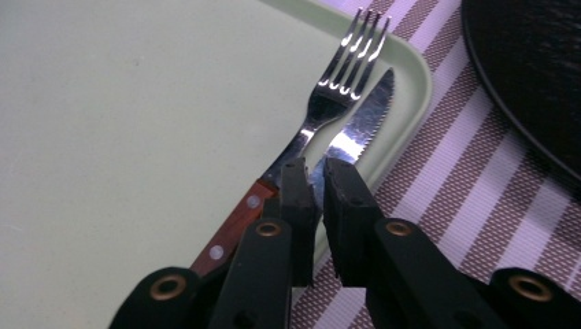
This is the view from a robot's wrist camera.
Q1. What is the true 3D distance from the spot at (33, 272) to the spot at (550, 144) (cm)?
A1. 24.2 centimeters

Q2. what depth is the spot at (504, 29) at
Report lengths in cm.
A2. 14.3 centimeters

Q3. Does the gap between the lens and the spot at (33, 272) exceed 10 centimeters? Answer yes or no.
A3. yes

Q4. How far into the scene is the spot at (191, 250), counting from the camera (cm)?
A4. 14.1 centimeters

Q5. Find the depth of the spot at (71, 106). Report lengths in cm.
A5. 18.8 centimeters

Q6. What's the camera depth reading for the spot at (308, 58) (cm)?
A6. 17.2 centimeters

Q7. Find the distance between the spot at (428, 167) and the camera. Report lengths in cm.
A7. 14.1 centimeters

